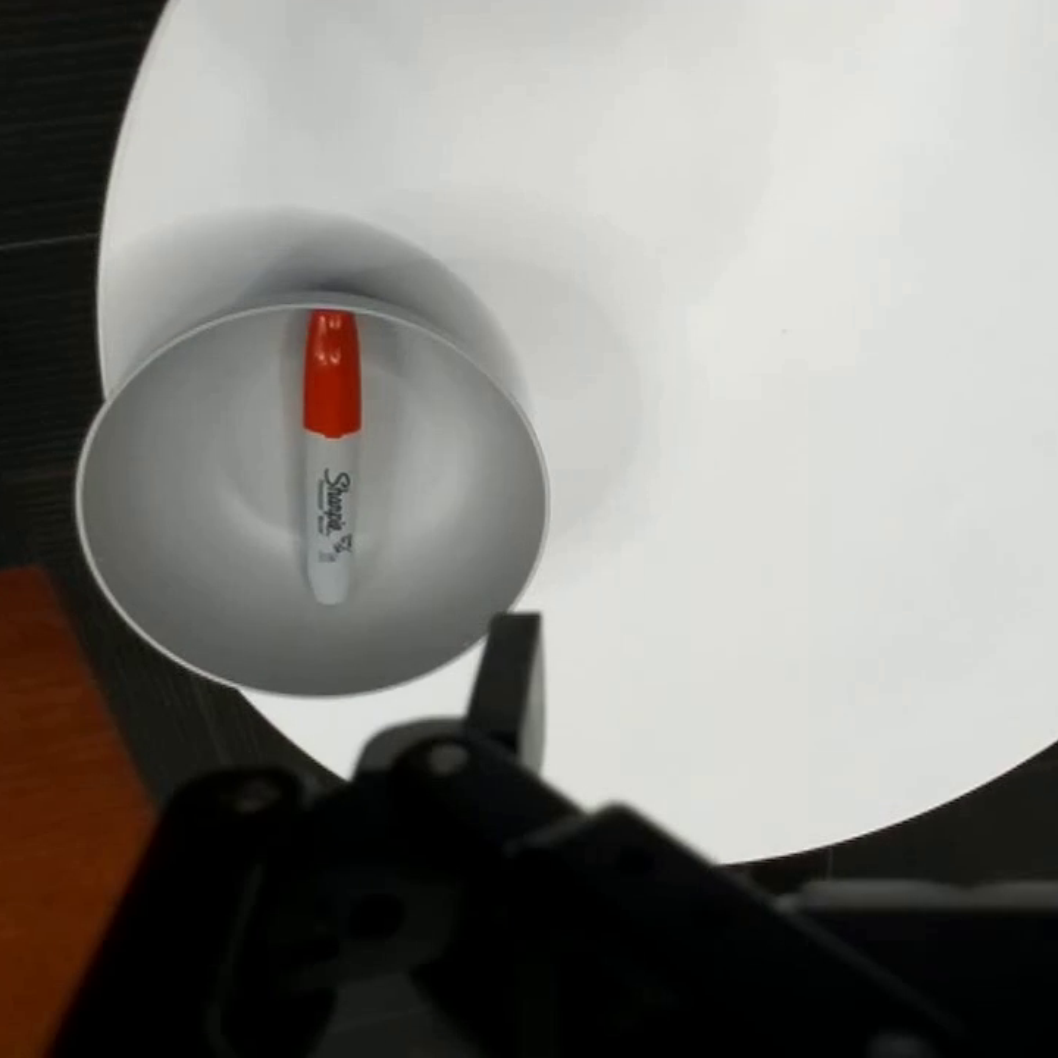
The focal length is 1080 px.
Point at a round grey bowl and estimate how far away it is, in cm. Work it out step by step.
Position in the image: (191, 465)
Endpoints: (160, 350), (462, 651)
Size in the image = sqrt((462 - 160)^2 + (651 - 350)^2) = 426 px
Actual size ≈ 16.4 cm
Depth = focal length * actual size / size in the image = 1080 * 16.4 / 426 = 41.6 cm
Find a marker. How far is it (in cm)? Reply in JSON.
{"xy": [329, 401], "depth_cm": 41.7}
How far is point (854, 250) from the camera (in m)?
0.468
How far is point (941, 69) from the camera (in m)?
0.434
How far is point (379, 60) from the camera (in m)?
0.392
